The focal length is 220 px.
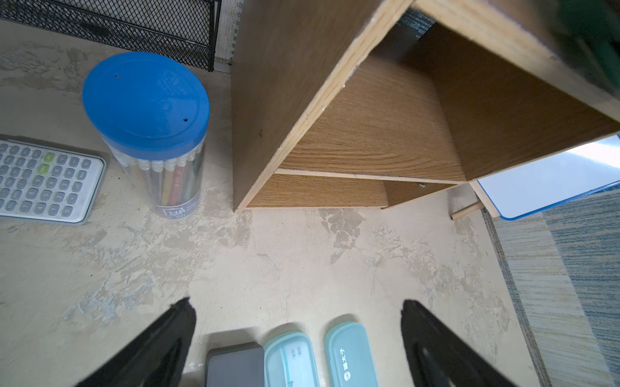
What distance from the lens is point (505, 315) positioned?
53.9cm

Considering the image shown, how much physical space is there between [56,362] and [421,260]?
572 millimetres

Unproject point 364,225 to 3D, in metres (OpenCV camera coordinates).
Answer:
(0.129, 0.071, 0.436)

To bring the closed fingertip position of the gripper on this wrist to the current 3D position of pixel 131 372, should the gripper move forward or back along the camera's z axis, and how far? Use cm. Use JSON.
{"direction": "back", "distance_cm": 3.6}

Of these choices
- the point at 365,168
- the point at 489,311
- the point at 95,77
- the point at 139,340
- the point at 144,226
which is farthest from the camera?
the point at 489,311

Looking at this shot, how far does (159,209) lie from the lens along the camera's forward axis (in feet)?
0.828

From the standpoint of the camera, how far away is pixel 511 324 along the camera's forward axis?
1.768ft

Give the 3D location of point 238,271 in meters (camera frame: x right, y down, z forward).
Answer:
(-0.090, 0.114, 0.315)

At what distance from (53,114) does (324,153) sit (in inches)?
13.92

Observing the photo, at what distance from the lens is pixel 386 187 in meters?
0.459

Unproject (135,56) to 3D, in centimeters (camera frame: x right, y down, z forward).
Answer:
(-10.6, -8.0, 14.0)

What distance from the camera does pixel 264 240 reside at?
34.4 centimetres

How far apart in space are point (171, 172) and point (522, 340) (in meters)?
0.837

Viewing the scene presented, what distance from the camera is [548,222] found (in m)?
0.569

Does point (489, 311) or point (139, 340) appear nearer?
point (139, 340)

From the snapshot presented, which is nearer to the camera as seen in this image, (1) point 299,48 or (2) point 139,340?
(2) point 139,340

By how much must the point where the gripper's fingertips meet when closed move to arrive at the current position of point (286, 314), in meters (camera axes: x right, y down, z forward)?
(-0.021, 0.127, 0.229)

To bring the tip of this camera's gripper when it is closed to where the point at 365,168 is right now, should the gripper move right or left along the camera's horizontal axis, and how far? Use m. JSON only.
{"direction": "right", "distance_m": 0.072}

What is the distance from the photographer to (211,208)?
325 mm

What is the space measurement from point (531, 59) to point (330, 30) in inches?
3.76

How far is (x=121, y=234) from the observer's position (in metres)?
0.272

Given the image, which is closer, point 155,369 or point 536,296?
point 155,369

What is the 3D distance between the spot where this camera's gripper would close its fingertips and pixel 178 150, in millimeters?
118

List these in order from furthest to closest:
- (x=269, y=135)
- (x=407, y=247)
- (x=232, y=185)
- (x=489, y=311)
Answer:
(x=489, y=311), (x=407, y=247), (x=232, y=185), (x=269, y=135)

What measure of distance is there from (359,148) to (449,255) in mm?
440

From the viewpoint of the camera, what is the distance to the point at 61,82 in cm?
29.5

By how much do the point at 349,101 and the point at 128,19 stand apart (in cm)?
35.8
